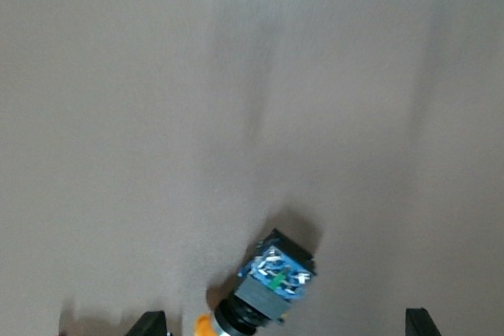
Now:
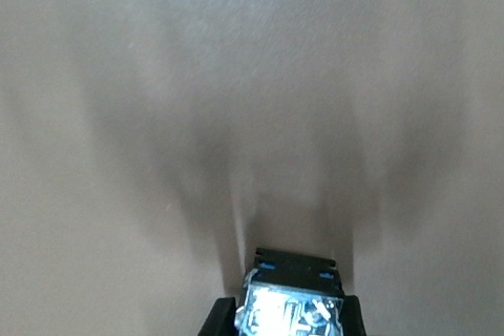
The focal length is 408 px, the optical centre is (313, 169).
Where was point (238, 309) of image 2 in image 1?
[252, 259]
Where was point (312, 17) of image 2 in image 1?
[349, 108]
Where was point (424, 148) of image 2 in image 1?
[387, 203]
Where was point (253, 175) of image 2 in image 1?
[282, 185]
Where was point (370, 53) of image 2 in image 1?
[374, 139]
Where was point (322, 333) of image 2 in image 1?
[294, 290]
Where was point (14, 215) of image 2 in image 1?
[129, 159]
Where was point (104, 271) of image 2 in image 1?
[169, 211]
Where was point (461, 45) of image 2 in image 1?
[427, 152]
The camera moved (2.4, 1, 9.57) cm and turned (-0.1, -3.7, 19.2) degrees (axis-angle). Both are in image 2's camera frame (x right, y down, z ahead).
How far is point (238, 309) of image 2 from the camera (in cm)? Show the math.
Match in image 1: (252, 259)
Lens distortion: small
With the camera's turn undone = (252, 259) rotated by (0.1, 3.7, -19.2) degrees = (311, 268)
Disparity in x = 311 − 238 = 73 px
Pixels from centre = 311 − 313 = -2 px
Depth = (focal length × move right − pixels from centre × move ahead) / disparity = (408 × 2.4 − (-2) × 9.57) / 73 = (979.2 − (-19.14)) / 73 = 998.34 / 73 = 13.7 cm
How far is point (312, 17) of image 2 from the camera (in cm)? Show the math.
Match in image 1: (349, 108)
Lens distortion: small
With the camera's turn undone = (349, 108) rotated by (0.1, 3.7, -19.2) degrees = (353, 94)
Disparity in y = 94 − 17 = 77 px
Pixels from centre = 94 − 169 = -75 px
Depth = (focal length × move down − pixels from centre × move ahead) / disparity = (408 × 1 − (-75) × 9.57) / 77 = (408 − (-717.75)) / 77 = 1125.75 / 77 = 14.6 cm
